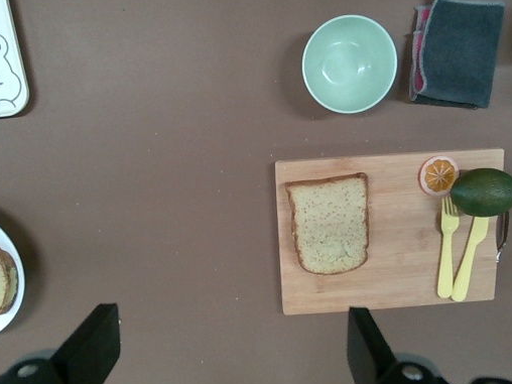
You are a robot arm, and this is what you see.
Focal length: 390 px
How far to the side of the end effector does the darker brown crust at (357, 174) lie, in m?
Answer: Right 0.150 m.
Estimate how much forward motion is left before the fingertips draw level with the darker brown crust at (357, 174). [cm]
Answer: 39.5 cm.
